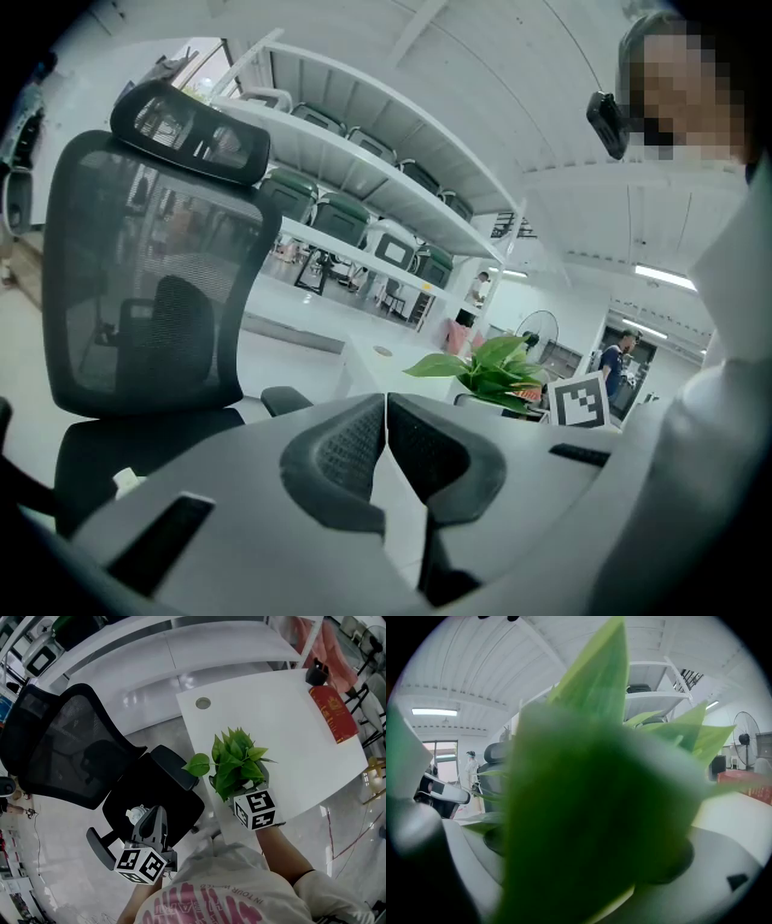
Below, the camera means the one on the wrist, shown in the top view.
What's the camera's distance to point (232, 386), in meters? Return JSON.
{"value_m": 0.368}
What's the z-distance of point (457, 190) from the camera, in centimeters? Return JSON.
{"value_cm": 129.8}
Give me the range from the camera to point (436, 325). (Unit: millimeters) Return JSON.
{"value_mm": 1719}
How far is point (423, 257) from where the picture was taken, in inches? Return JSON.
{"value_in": 43.6}
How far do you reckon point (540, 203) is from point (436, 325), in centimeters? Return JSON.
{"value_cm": 246.1}
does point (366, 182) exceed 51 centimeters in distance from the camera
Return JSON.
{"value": true}
